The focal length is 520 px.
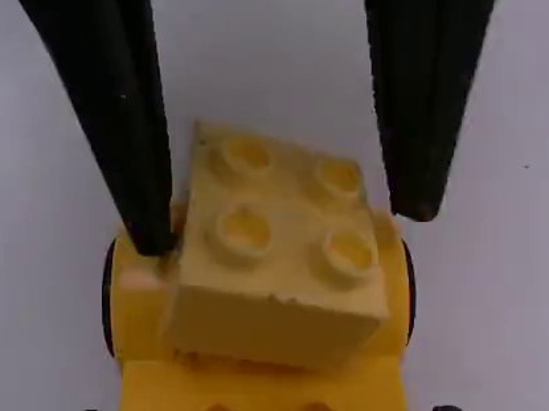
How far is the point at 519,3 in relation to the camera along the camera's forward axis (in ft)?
0.750

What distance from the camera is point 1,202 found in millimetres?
145

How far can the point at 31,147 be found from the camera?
16.1 centimetres

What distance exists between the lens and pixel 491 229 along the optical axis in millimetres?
143

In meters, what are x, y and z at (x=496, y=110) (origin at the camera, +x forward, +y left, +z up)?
(0.178, -0.075, 0.032)

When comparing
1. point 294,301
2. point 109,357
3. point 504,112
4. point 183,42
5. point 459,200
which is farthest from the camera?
point 183,42

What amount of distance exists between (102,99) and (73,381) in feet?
0.228

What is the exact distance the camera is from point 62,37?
66mm

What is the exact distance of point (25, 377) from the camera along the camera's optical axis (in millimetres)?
111

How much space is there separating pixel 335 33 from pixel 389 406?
158mm

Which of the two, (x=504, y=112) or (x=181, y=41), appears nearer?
(x=504, y=112)

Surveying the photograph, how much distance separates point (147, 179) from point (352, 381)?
4.9 cm

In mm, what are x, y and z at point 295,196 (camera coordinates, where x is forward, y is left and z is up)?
(87, -3, 1)

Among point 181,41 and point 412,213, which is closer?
point 412,213

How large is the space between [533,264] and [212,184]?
9.4 cm

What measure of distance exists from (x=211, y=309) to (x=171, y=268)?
16 mm

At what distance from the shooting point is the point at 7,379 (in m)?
0.111

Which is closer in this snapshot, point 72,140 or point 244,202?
point 244,202

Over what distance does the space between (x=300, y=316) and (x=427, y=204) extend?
29 millimetres

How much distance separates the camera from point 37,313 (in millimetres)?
122

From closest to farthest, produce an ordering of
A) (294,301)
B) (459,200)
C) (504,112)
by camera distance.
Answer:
1. (294,301)
2. (459,200)
3. (504,112)

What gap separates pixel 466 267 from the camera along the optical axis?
134mm

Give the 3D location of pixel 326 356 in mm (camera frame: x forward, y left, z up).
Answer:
(85, -9, -25)
